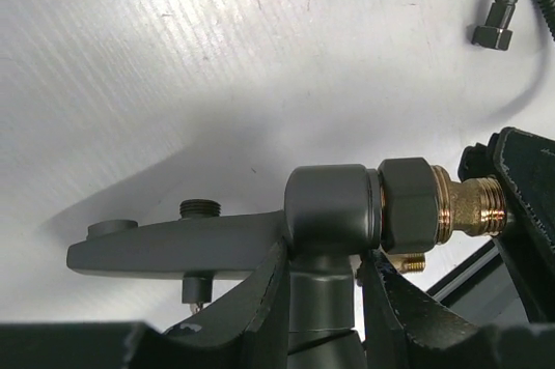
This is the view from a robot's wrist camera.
Q1. I'm about to grab the black nut at <407, 177>. How wide is it? Use cm. Digits only.
A1. 1.7

Q2. Roughly how long would you say the black nut at <407, 177> is? Use cm. Digits only.
A2. 3.1

Q3. The brass connector at <471, 205> from the black nut at <407, 177>, distance? Use cm. Digits only.
A3. 2.5

